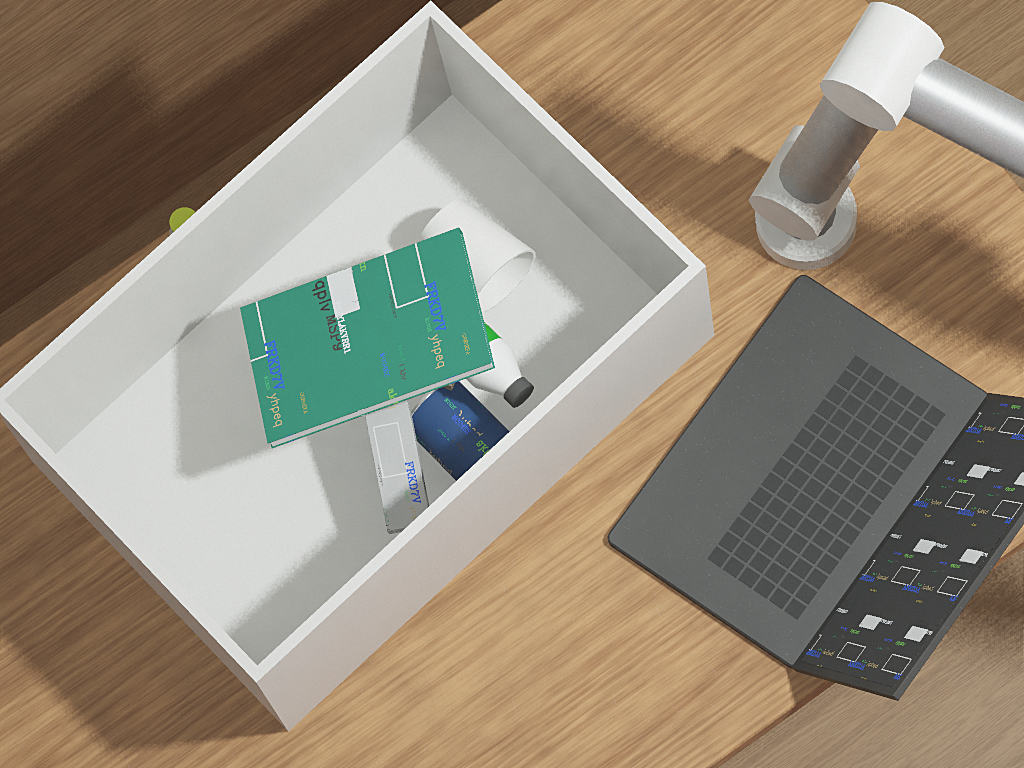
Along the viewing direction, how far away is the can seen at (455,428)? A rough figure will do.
13 feet.

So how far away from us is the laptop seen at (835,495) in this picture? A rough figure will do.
13 feet.

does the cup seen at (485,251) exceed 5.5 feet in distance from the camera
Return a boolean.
True

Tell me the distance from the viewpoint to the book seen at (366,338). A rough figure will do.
13 feet.

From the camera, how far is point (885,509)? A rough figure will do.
13 feet.

